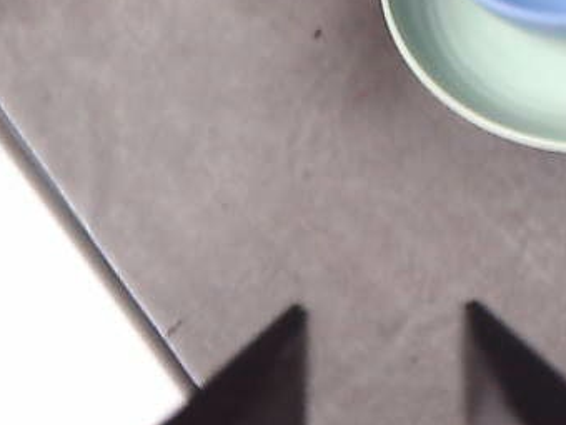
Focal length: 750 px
Operator: What distance separates the spot at [217, 275] from the camera?
(a) 117.9 centimeters (b) 36.0 centimeters (c) 53.4 centimeters (d) 79.4 centimeters
Robot: b
Operator: The spot at [428, 375] is how far from the spot at [322, 337]?
(a) 5.0 centimeters (b) 17.0 centimeters (c) 9.2 centimeters
Robot: a
Operator: Depth of the spot at [556, 342] from the viewer?
(a) 4.2 centimeters (b) 8.0 centimeters (c) 15.3 centimeters (d) 29.3 centimeters
Robot: d
